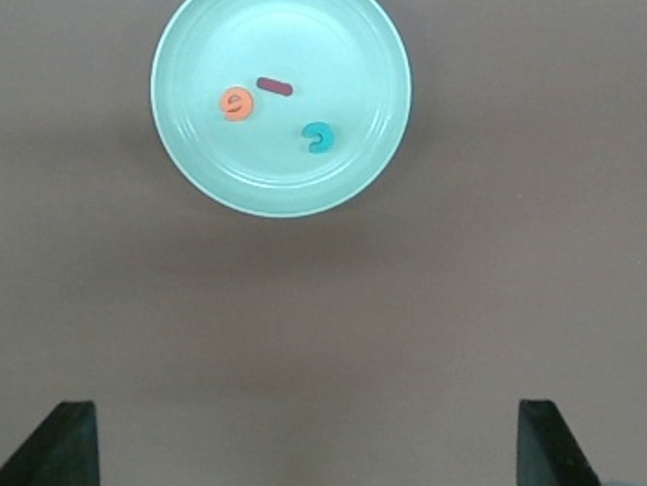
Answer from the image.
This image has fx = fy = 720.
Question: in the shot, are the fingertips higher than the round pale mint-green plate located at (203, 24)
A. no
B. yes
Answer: A

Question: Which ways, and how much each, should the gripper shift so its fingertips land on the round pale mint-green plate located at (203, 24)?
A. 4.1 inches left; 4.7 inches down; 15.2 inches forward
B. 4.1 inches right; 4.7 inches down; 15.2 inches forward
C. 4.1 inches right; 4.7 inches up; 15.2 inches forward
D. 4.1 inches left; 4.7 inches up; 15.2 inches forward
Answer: D

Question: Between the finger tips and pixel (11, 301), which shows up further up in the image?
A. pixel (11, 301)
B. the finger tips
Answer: A

